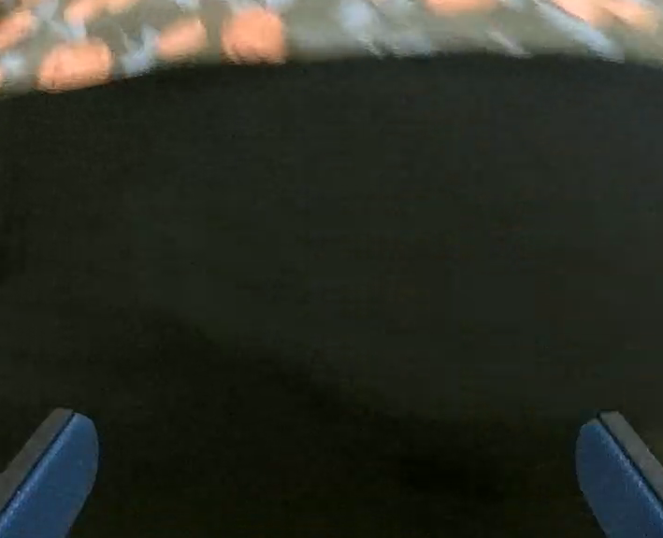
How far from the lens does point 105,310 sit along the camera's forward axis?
20.5 centimetres

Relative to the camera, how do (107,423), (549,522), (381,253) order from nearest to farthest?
1. (549,522)
2. (107,423)
3. (381,253)

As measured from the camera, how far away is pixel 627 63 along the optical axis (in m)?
0.25

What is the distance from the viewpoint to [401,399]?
0.597ft

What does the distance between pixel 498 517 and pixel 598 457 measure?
0.08 metres

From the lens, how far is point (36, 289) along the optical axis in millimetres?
215

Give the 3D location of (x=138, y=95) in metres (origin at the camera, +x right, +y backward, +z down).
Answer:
(-0.098, -0.272, -0.087)

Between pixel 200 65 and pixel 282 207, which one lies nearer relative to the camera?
pixel 282 207

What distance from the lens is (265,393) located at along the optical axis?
0.19 metres

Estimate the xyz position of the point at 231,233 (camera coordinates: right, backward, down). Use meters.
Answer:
(-0.039, -0.221, -0.013)

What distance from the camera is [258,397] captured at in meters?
0.19

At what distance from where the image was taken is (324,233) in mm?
220

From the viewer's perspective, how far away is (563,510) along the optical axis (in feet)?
0.52

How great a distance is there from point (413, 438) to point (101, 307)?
0.12 m

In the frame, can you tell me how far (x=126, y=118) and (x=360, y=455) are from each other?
193 millimetres

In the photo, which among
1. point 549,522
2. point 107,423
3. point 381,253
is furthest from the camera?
point 381,253

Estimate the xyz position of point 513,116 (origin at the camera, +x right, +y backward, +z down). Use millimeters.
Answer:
(81, -241, -67)

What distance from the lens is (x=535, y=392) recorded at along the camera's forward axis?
0.18 m

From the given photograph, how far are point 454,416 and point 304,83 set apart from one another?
0.553 ft

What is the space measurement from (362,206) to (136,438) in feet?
0.40

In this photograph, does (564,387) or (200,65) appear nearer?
(564,387)

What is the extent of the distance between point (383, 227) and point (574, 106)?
0.11m

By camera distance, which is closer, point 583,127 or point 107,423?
point 107,423
